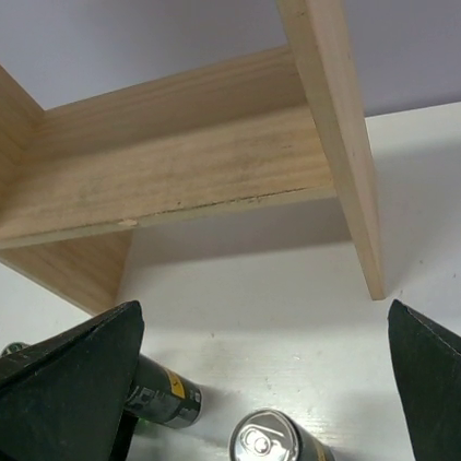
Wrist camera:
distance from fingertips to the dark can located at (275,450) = 201 mm
